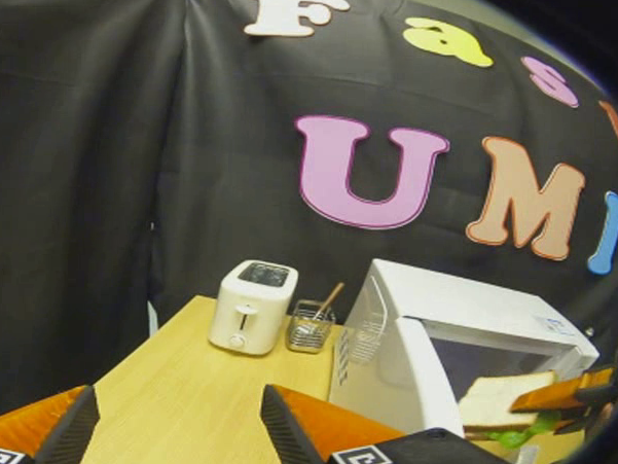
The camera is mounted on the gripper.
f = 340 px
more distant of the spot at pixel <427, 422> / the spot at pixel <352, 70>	The spot at pixel <352, 70>.
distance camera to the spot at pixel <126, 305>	68.3 centimeters.
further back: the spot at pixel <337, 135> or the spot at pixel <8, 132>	The spot at pixel <337, 135>.
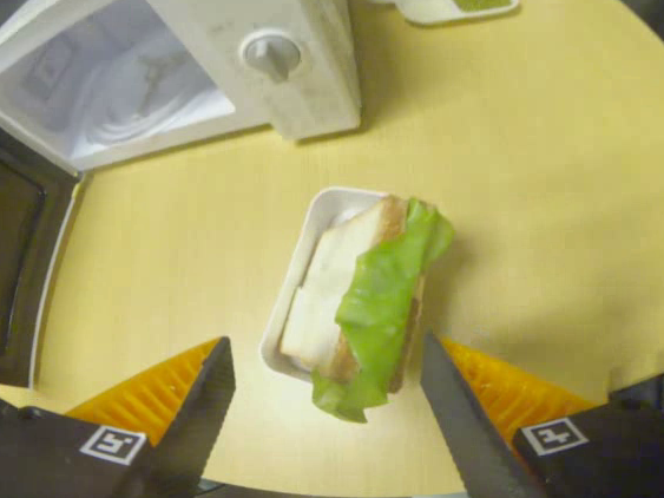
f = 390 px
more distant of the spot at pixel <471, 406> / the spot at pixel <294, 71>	The spot at pixel <294, 71>.
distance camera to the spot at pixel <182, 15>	21.3 centimeters.
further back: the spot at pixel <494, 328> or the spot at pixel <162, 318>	The spot at pixel <162, 318>.
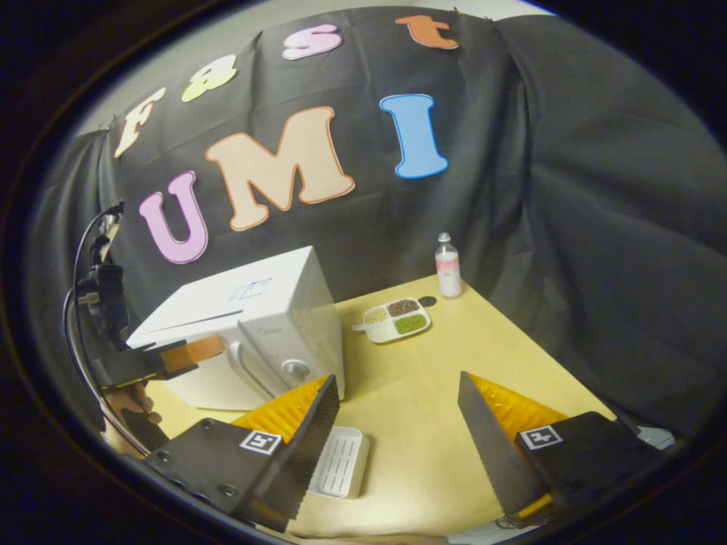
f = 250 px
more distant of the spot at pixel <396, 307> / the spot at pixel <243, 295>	The spot at pixel <396, 307>.
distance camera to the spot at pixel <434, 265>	75.3 centimeters.
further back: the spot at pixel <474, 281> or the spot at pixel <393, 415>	The spot at pixel <474, 281>.
